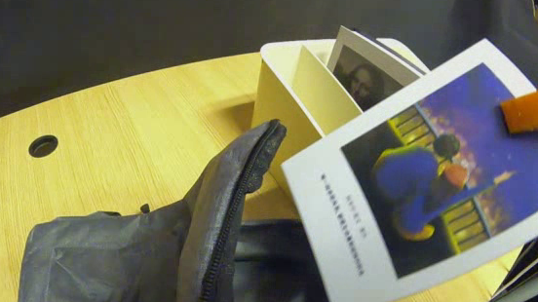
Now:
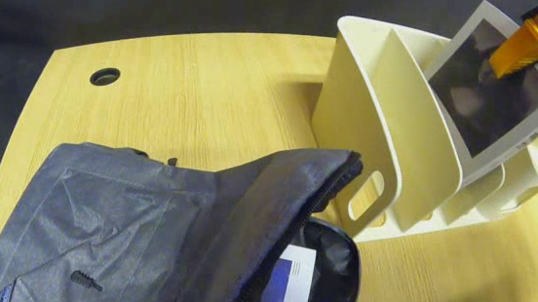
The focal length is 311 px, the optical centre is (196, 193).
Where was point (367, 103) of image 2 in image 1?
[308, 122]
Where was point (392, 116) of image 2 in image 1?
[321, 121]
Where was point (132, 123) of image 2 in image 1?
[90, 187]
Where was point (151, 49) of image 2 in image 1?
[77, 106]
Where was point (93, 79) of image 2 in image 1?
[31, 151]
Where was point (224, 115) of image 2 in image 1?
[172, 157]
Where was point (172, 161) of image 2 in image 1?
[144, 208]
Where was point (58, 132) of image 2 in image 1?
[21, 213]
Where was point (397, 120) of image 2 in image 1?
[327, 124]
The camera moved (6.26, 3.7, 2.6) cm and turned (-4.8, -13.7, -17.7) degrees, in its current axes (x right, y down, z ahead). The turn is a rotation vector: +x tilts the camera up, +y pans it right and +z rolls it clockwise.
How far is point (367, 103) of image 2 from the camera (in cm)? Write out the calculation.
Same point in image 1: (308, 122)
Lens distortion: too large to triangulate
Depth ≈ 26.3 cm
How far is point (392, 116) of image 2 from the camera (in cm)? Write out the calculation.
Same point in image 1: (321, 121)
Lens distortion: too large to triangulate
Depth ≈ 33.9 cm
